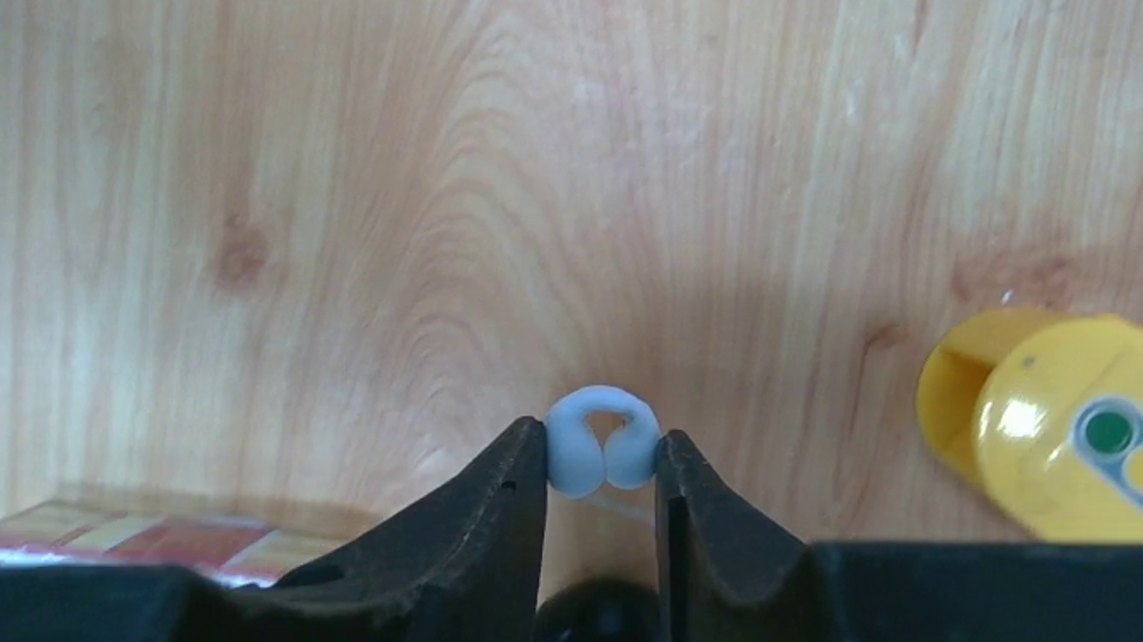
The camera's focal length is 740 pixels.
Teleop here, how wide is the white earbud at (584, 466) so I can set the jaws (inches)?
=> roughly 0.8 inches
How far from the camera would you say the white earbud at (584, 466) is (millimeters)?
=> It's 141 millimeters away.
